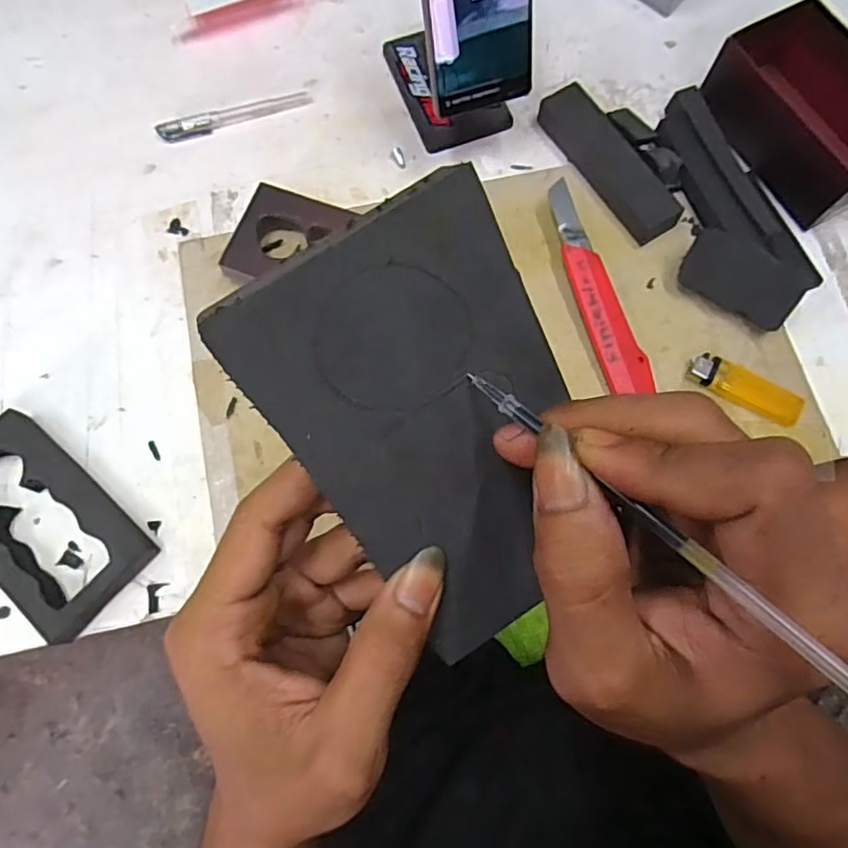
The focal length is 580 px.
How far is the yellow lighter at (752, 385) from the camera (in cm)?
42.5
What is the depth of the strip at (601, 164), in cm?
47.6
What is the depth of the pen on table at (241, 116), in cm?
50.1
